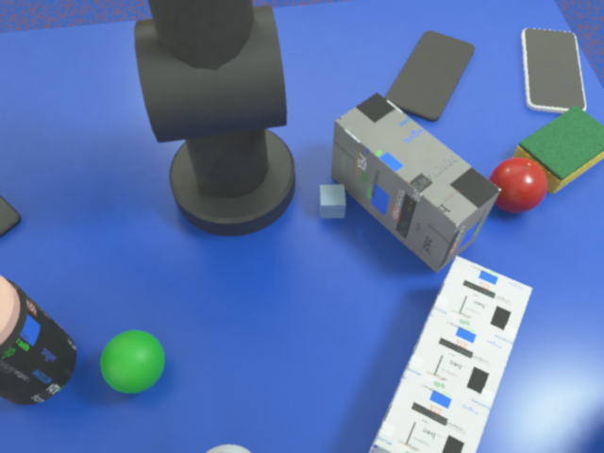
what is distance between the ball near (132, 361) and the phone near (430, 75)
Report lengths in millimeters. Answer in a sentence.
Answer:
The vector from the ball near (132, 361) to the phone near (430, 75) has a length of 506 millimeters.
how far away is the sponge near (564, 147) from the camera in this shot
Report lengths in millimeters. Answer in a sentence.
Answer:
Looking through the camera, the sponge near (564, 147) is about 638 millimeters away.
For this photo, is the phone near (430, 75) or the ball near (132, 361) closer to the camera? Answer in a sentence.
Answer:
Measured from the camera, the closer of the phone near (430, 75) and the ball near (132, 361) is the ball.
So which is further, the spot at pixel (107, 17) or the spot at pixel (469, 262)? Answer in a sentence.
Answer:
Looking at the spot at pixel (107, 17) and the spot at pixel (469, 262), the one further back is the spot at pixel (107, 17).
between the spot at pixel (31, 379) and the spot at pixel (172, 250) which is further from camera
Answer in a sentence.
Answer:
Between the spot at pixel (31, 379) and the spot at pixel (172, 250), the object deeper in the scene is the spot at pixel (172, 250).
